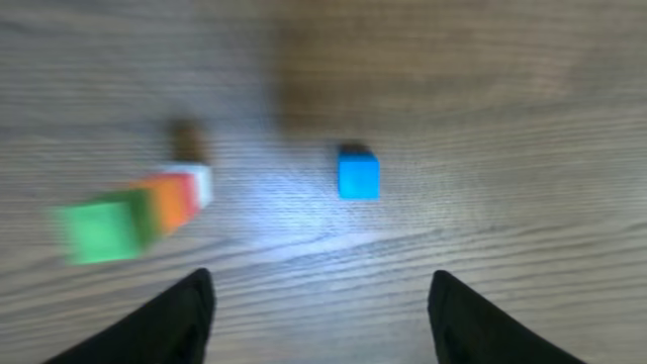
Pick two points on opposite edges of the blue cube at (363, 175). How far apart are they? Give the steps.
Physical size ≈ 2.8 cm
Opposite edges: (339, 175), (379, 175)
Size in pixels = 379 − 339 = 40 px
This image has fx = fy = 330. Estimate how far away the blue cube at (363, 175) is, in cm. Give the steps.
Depth = focal length × physical size / size in pixels = 330 × 2.8 / 40 = 23.1 cm
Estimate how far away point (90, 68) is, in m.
0.24
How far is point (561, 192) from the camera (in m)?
0.26
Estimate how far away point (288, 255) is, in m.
0.27
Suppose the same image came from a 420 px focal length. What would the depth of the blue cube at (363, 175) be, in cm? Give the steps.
Depth = focal length × physical size / size in pixels = 420 × 2.8 / 40 = 29.4 cm
